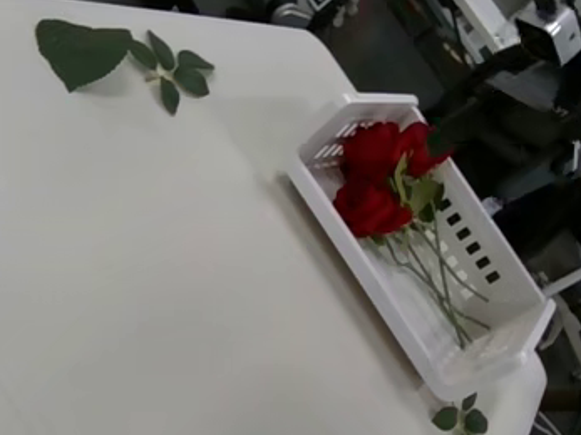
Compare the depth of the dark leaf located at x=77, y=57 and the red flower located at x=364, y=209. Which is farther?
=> the red flower
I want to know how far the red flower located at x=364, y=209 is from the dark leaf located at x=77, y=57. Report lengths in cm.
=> roughly 35.6 cm
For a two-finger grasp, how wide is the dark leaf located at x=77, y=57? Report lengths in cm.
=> roughly 6.8 cm
